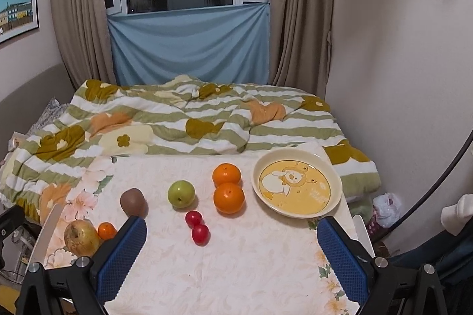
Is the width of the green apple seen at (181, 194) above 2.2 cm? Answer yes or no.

yes

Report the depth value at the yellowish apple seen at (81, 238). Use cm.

26.6 cm

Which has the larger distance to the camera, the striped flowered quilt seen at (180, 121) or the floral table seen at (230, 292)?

the striped flowered quilt

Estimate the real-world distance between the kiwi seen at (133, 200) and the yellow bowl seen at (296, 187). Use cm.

33.8 cm

